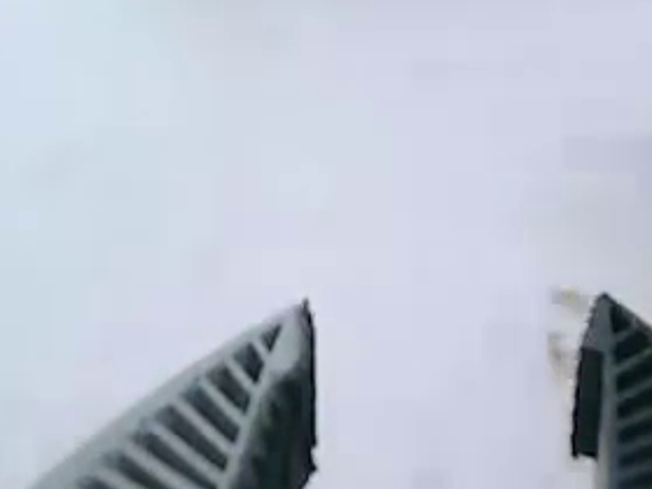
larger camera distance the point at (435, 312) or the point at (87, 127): the point at (87, 127)
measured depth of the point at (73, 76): 421 millimetres
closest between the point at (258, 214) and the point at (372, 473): the point at (372, 473)
